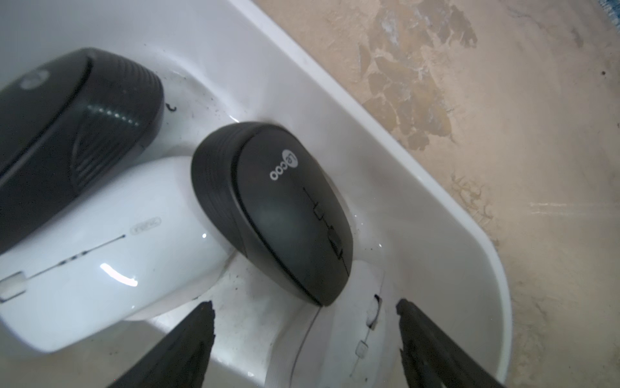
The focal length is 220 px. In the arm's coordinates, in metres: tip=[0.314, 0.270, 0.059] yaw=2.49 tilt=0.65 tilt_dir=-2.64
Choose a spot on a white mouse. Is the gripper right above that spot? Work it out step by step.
White mouse: pixel (101, 255)
Going straight down, the gripper lands at: (299, 304)
Offset right in the picture ≈ -0.084 m
Offset up in the picture ≈ 0.024 m
Picture right, in the arm's axes = (cos(yaw), sin(yaw)) = (cos(2.49), sin(2.49)) = (-0.795, 0.606)
Picture up, in the arm's axes = (-sin(yaw), cos(yaw)) = (-0.606, -0.795)
Move = offset right * picture right + offset up * picture up = -0.084 * (-0.795, 0.606) + 0.024 * (-0.606, -0.795) = (0.052, -0.070) m
Goal = tip + move = (0.314, 0.270) + (0.052, -0.070) = (0.366, 0.200) m
Distance to move = sqrt(0.052^2 + (-0.070)^2) = 0.087 m
Lined up (within 0.02 m)? 0.087 >= 0.02, so no
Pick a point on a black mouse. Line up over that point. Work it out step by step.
Black mouse: pixel (284, 215)
Going straight down, the gripper lands at: (299, 304)
Offset right in the picture ≈ -0.011 m
Offset up in the picture ≈ 0.041 m
Picture right, in the arm's axes = (cos(yaw), sin(yaw)) = (cos(2.49), sin(2.49)) = (-0.795, 0.606)
Picture up, in the arm's axes = (-sin(yaw), cos(yaw)) = (-0.606, -0.795)
Move = offset right * picture right + offset up * picture up = -0.011 * (-0.795, 0.606) + 0.041 * (-0.606, -0.795) = (-0.016, -0.039) m
Goal = tip + move = (0.314, 0.270) + (-0.016, -0.039) = (0.298, 0.231) m
Distance to move = sqrt((-0.016)^2 + (-0.039)^2) = 0.042 m
Lined up before the move (within 0.02 m)? 0.042 >= 0.02, so no
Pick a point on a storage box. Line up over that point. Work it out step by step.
Storage box: pixel (436, 188)
Going straight down, the gripper lands at: (299, 304)
Offset right in the picture ≈ 0.050 m
Offset up in the picture ≈ 0.052 m
Picture right, in the arm's axes = (cos(yaw), sin(yaw)) = (cos(2.49), sin(2.49)) = (-0.795, 0.606)
Picture up, in the arm's axes = (-sin(yaw), cos(yaw)) = (-0.606, -0.795)
Move = offset right * picture right + offset up * picture up = 0.050 * (-0.795, 0.606) + 0.052 * (-0.606, -0.795) = (-0.071, -0.011) m
Goal = tip + move = (0.314, 0.270) + (-0.071, -0.011) = (0.243, 0.259) m
Distance to move = sqrt((-0.071)^2 + (-0.011)^2) = 0.072 m
Lined up before the move (within 0.02 m)? 0.072 >= 0.02, so no
